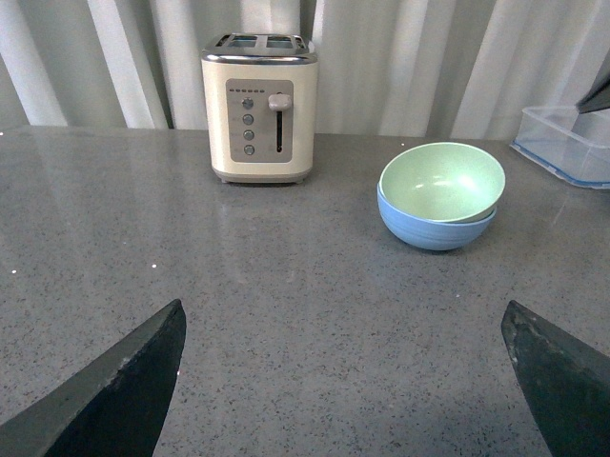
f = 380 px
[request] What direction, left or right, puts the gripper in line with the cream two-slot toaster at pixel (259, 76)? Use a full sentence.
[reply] To bring the tool in line with the cream two-slot toaster, nudge it left.
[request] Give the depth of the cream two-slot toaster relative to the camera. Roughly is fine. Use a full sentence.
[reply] Along the camera's viewing axis, the cream two-slot toaster is 46 centimeters out.
